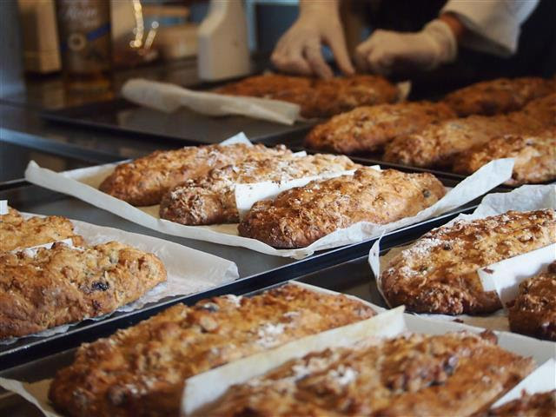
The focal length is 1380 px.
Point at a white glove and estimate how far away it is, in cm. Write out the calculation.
Pixel: (407, 49)
Opposite edges: (355, 57), (456, 42)
Apparent span = sqrt((456 - 355)**2 + (57 - 42)**2) = 102 px
Real span ~ 14.9 cm
Depth = focal length * real span / apparent span = 1380 * 14.9 / 102 = 201.6 cm
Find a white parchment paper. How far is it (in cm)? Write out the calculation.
Pixel: (230, 234)
Opposite edges: (25, 175), (501, 182)
Apparent span = sqrt((501 - 25)**2 + (182 - 175)**2) = 476 px
Real span ~ 47.6 cm
Depth = focal length * real span / apparent span = 1380 * 47.6 / 476 = 138.0 cm
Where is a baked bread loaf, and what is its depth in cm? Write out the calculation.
Pixel: (339, 206)
Opposite edges: (238, 228), (441, 183)
Apparent span = sqrt((441 - 238)**2 + (228 - 183)**2) = 208 px
Real span ~ 19.8 cm
Depth = focal length * real span / apparent span = 1380 * 19.8 / 208 = 131.4 cm
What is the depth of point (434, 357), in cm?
96.0
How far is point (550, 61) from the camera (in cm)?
224.4
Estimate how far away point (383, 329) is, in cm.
101.3
